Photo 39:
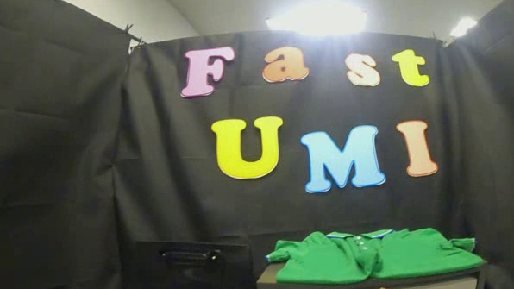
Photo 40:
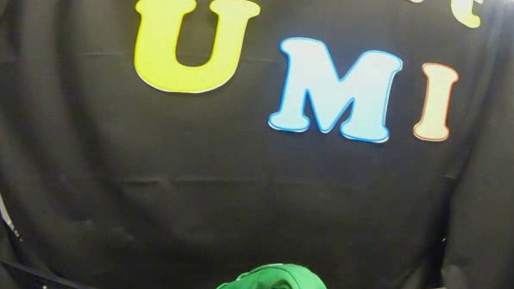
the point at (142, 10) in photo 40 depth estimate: 623 mm
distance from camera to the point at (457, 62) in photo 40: 746 mm
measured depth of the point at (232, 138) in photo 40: 791 mm
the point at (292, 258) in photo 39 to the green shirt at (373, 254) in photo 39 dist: 153 mm
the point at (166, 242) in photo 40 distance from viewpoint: 840 mm
